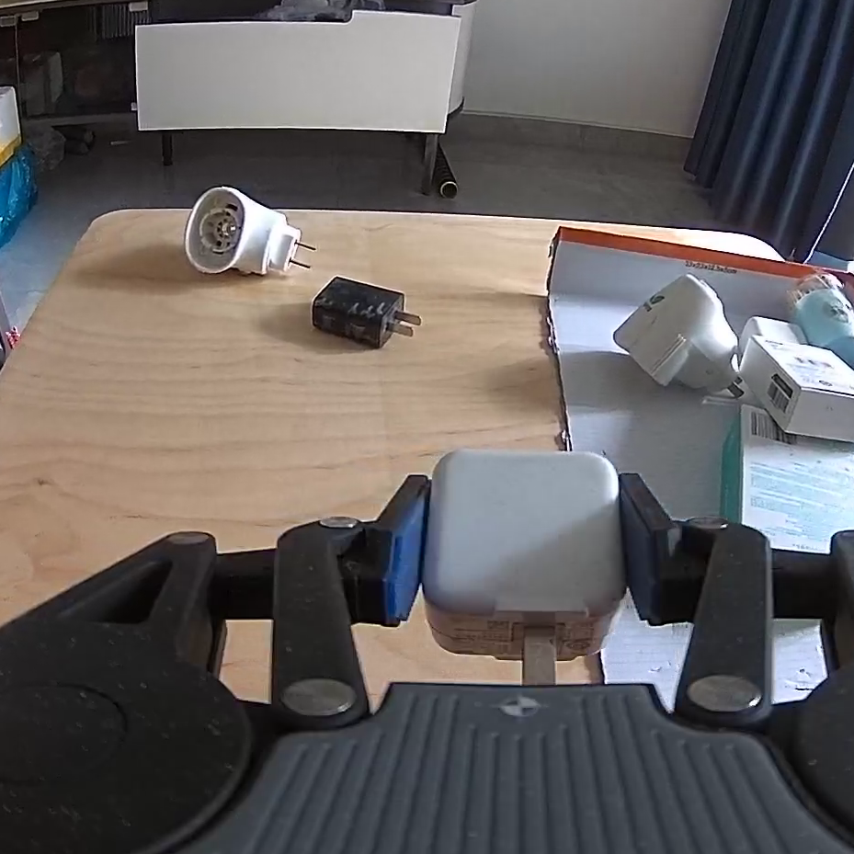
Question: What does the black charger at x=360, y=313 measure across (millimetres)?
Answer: 36 millimeters

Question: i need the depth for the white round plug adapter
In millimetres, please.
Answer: 397 millimeters

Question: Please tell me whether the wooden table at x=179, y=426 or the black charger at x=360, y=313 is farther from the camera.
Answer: the black charger

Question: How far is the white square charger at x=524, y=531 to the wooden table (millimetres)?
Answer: 249 millimeters

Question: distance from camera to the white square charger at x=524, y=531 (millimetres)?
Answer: 123 millimeters

